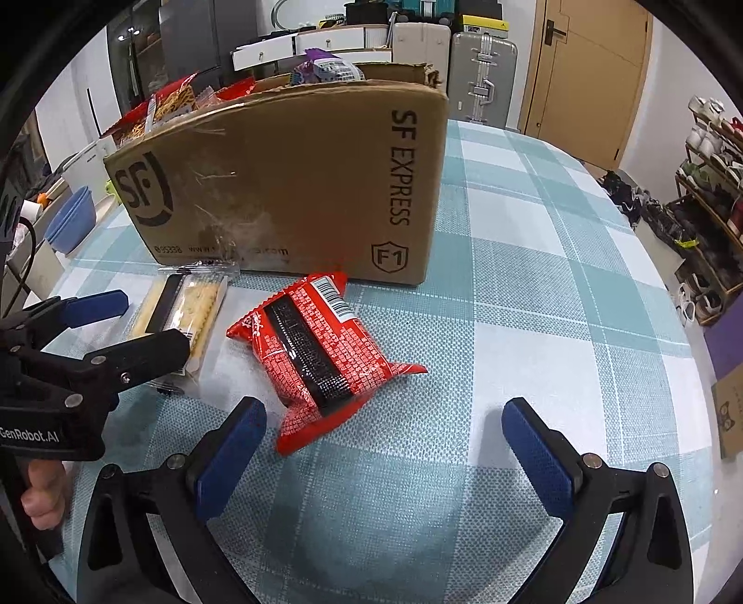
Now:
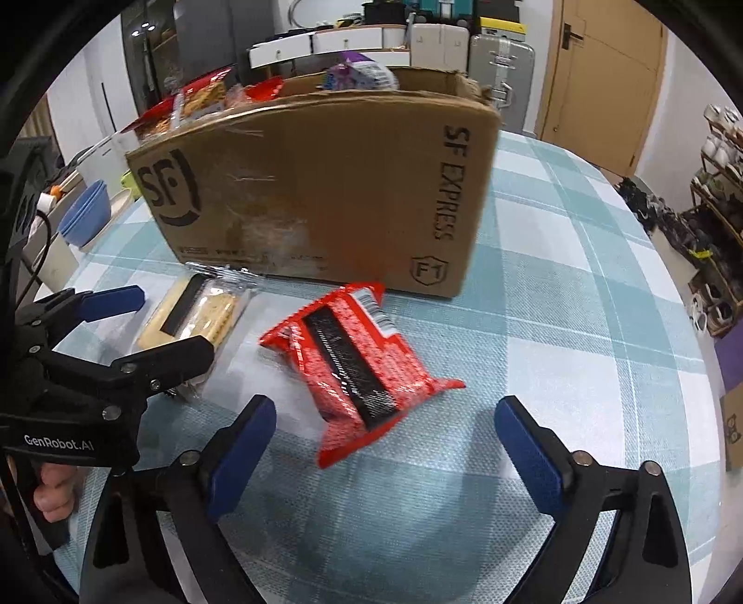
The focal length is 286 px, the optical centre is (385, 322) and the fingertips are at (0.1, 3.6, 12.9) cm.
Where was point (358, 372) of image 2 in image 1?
[313, 357]
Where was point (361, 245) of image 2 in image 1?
[322, 235]
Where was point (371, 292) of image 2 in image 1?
[331, 280]
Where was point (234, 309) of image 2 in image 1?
[212, 307]
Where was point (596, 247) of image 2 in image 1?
[573, 234]
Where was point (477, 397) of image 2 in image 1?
[442, 383]
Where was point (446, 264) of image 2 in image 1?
[406, 250]
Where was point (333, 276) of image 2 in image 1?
[298, 268]
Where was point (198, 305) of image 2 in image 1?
[177, 305]
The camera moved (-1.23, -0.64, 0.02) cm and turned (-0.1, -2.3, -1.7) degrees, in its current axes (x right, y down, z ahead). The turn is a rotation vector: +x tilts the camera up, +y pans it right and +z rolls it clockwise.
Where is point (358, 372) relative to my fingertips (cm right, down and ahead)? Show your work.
In image 1: (313, 357)
Lens distortion: small
Corrected for the turn = (313, 357) rotated by (0.1, 2.3, 1.7) degrees = (324, 354)
Disparity in x = 324 − 358 = -34 px
Pixels from centre = 324 − 385 = -61 px
Depth = (focal length × move right − pixels from centre × move ahead) ÷ disparity = (286 × (-1.23) − (-61) × 0.02) ÷ (-34) = (-351.78 − (-1.22)) ÷ (-34) = -350.56 ÷ (-34) = 10.3 cm
Right of the camera = (x − centre x) × depth ÷ focal length = (358 − 385) × 10.3 ÷ 286 = -1.0 cm
Down from the camera = (y − centre y) × depth ÷ focal length = (372 − 322) × 10.3 ÷ 286 = 1.8 cm
From the fingertips = (right, down, depth) − fingertips = (-1.0, 1.8, 10.3) − (0.1, 3.6, 12.9) = (-1.1, -1.8, -2.6) cm
Between the fingers? no
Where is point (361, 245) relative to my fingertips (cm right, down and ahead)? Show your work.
In image 1: (322, 235)
Lens distortion: small
Corrected for the turn = (322, 235) rotated by (0.1, 2.3, 1.7) degrees = (336, 233)
Disparity in x = 336 − 361 = -25 px
Pixels from centre = 336 − 385 = -49 px
Depth = (focal length × move right − pixels from centre × move ahead) ÷ disparity = (286 × (-1.23) − (-49) × 0.02) ÷ (-25) = (-351.78 − (-0.98)) ÷ (-25) = -350.8 ÷ (-25) = 14.0 cm
Right of the camera = (x − centre x) × depth ÷ focal length = (361 − 385) × 14.0 ÷ 286 = -1.2 cm
Down from the camera = (y − centre y) × depth ÷ focal length = (245 − 322) × 14.0 ÷ 286 = -3.8 cm
From the fingertips = (right, down, depth) − fingertips = (-1.2, -3.8, 14.0) − (0.1, 3.6, 12.9) = (-1.3, -7.4, 1.1) cm
Between the fingers? no
